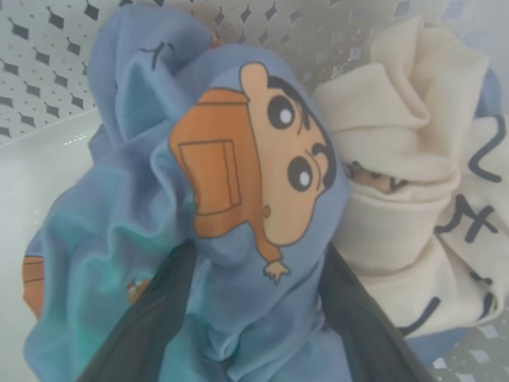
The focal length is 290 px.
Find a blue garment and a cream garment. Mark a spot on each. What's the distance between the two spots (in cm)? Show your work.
Blue garment: at (239, 167), depth ≈ 7.5 cm
Cream garment: at (414, 184), depth ≈ 8.2 cm
Offset across the image ≈ 5.0 cm
Depth offset = 8.2 - 7.5 = 0.7 cm
Distance = √(offset across the image² + depth offset²) = √(5.0² + 0.7²) = 5.0 cm
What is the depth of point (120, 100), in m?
0.09
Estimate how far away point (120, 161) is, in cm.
7.9
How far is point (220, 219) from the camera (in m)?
0.08
